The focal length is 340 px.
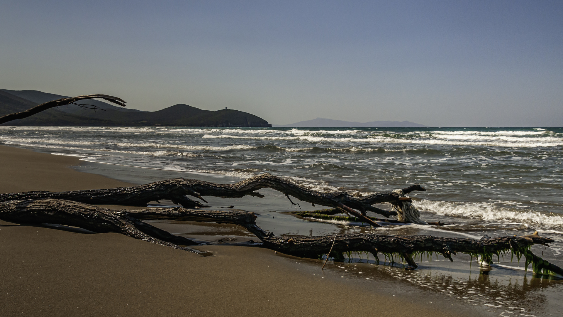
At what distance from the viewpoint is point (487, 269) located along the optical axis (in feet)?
10.7

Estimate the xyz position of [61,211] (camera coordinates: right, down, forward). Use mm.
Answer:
(-2299, 553, 3500)

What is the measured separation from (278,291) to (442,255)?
2.00 meters

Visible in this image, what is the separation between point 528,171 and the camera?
10289mm

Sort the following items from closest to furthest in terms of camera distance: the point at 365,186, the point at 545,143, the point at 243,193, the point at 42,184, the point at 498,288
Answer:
the point at 498,288
the point at 243,193
the point at 42,184
the point at 365,186
the point at 545,143

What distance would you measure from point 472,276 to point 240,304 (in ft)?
7.35

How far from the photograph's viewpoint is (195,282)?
8.42ft

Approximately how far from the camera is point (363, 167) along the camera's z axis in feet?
37.9

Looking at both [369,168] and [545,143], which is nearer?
[369,168]

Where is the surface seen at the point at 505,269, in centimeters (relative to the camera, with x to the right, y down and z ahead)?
(226, 112, 339)

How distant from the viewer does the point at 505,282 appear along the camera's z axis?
302 cm

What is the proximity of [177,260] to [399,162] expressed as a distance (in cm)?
1156

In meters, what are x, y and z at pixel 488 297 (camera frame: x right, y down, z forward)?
(1.65, 1.10, 2.67)

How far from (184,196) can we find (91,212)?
138 centimetres

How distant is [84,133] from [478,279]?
4501 centimetres

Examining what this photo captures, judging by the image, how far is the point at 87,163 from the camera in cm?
1152

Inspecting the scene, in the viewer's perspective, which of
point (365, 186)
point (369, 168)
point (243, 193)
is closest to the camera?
point (243, 193)

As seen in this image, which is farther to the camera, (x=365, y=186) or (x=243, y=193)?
(x=365, y=186)

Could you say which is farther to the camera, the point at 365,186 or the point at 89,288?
the point at 365,186

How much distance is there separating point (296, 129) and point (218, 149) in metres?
51.5

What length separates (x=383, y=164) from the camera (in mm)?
12633

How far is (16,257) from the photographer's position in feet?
8.94

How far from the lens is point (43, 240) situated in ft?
10.5
